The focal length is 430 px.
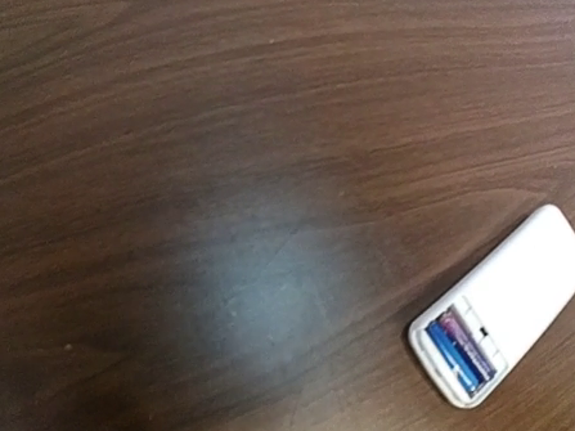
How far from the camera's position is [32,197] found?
0.623 feet

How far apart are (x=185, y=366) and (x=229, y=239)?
0.203 feet

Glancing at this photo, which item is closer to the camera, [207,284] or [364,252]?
[207,284]

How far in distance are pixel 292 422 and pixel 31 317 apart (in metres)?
0.130

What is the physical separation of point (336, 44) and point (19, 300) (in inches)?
9.01

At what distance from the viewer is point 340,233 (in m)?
0.216

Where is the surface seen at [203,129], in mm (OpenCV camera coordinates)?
(-44, -45, 220)

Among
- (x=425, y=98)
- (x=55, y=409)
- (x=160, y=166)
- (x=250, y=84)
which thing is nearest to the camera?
(x=55, y=409)

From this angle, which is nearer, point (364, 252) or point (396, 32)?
point (364, 252)

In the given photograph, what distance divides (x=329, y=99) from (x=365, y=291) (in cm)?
11.0

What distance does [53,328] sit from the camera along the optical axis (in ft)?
0.567

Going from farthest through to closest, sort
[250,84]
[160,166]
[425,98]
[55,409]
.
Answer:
1. [425,98]
2. [250,84]
3. [160,166]
4. [55,409]

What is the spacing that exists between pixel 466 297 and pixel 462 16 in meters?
0.228

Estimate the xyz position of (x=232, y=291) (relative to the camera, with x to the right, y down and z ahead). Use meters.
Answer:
(-0.026, 0.035, 0.195)

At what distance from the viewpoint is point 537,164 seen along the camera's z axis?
263 millimetres

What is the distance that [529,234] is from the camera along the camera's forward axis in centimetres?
22.0

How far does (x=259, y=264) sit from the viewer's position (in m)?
0.202

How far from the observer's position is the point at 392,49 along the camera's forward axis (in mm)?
267

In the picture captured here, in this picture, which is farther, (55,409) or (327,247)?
(327,247)

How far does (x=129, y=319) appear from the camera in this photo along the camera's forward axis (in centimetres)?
18.2

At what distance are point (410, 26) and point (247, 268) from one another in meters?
0.207

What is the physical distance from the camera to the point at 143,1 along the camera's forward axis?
241mm

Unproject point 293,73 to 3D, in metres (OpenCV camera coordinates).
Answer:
(0.003, -0.082, 0.243)
